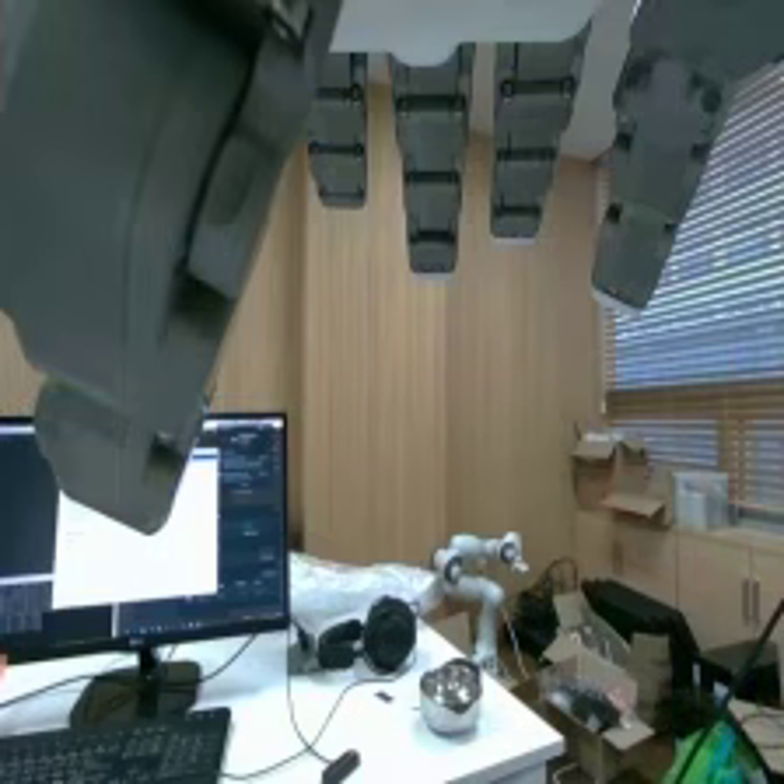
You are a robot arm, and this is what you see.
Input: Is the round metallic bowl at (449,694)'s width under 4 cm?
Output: No
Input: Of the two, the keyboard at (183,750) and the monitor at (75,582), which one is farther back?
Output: The monitor
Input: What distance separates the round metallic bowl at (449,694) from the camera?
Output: 80.5 cm
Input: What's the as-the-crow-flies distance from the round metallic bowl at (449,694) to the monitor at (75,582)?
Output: 68.1 cm
